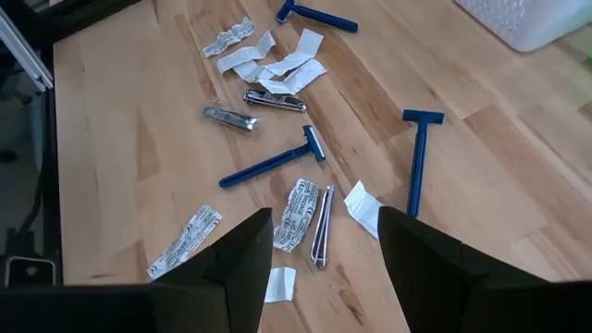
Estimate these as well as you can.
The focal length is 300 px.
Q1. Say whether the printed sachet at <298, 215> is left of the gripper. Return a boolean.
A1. True

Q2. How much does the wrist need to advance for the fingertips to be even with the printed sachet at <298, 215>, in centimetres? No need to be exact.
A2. 16 cm

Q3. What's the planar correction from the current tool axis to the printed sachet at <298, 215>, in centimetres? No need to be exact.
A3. Left: 1 cm, down: 9 cm

